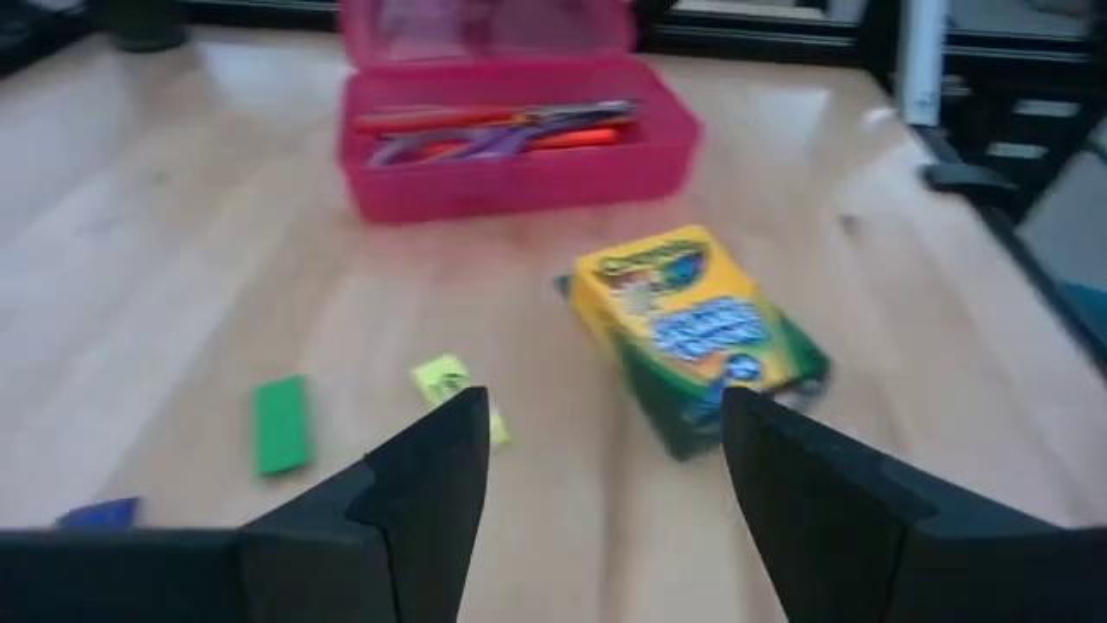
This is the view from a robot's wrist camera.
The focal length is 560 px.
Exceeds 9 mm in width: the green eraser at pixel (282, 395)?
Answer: yep
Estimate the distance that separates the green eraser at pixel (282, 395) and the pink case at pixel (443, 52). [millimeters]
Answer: about 296 mm
